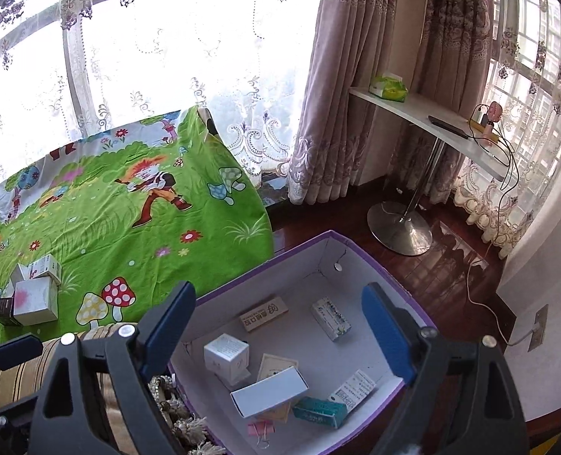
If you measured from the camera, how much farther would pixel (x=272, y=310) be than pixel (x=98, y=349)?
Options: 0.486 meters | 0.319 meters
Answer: 0.319 meters
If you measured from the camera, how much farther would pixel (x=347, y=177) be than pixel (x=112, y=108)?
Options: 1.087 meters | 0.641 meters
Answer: 0.641 meters
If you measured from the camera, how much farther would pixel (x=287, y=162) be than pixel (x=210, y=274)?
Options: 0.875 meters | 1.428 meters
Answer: 0.875 meters
